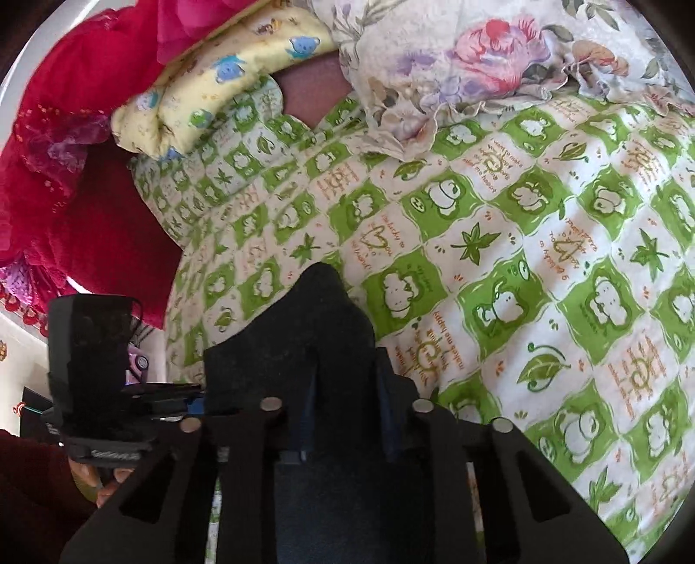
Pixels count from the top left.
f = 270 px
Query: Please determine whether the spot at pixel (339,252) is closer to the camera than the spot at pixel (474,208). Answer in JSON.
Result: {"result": false}
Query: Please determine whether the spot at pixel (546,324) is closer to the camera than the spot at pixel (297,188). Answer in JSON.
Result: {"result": true}
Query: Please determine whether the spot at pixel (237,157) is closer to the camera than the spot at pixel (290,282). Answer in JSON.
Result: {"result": false}
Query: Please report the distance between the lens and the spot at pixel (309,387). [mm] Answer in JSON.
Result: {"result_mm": 93}
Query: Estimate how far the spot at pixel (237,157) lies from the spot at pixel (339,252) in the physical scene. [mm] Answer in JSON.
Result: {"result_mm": 221}
